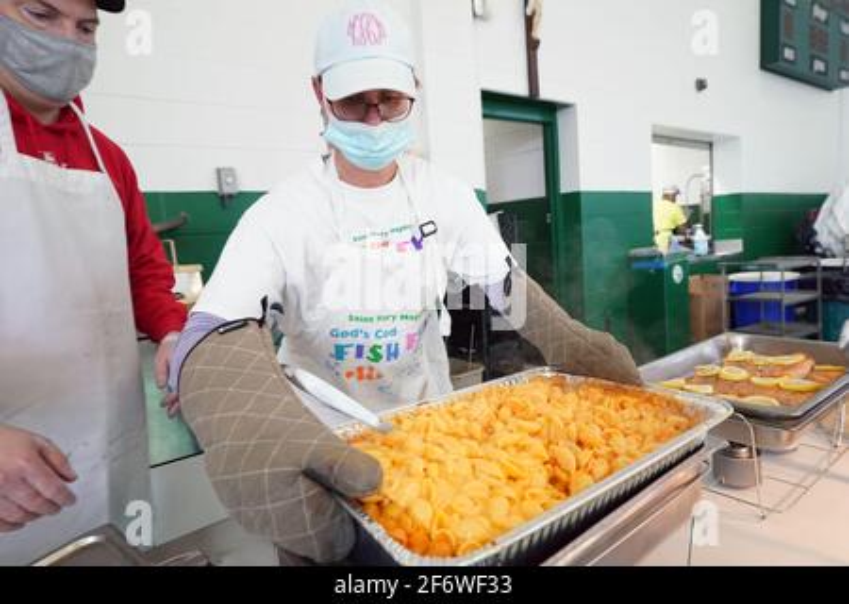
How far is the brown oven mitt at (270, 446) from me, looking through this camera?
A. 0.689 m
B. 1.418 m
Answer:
A
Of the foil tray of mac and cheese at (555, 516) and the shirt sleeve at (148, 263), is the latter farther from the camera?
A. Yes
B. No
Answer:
A
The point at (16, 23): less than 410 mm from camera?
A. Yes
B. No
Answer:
B
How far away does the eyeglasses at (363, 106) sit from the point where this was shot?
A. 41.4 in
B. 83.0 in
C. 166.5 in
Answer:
A
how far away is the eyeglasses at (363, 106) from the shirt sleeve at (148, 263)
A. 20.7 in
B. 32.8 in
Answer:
A
